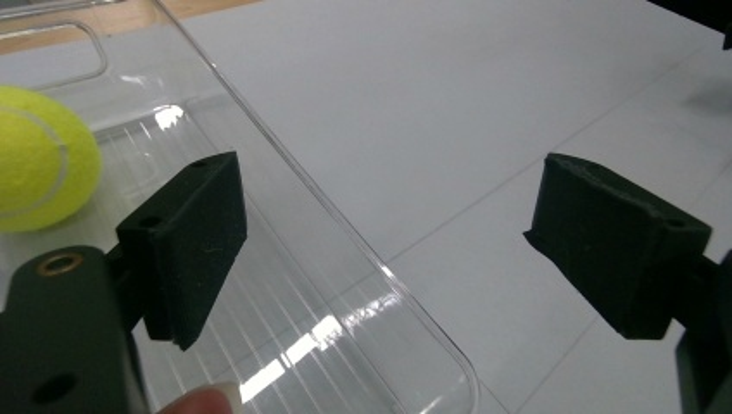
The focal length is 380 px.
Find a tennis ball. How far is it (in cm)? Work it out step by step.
Pixel: (49, 150)
Opposite edges: (50, 99), (50, 223)
Size in pixels = 223 - 99 = 124 px
Actual size ≈ 5.8 cm
Depth = focal length × actual size / size in pixels = 380 × 5.8 / 124 = 17.8 cm
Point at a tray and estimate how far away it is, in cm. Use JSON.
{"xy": [321, 335], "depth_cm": 17.5}
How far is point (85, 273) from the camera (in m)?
0.064
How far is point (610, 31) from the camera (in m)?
0.431
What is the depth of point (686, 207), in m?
0.263
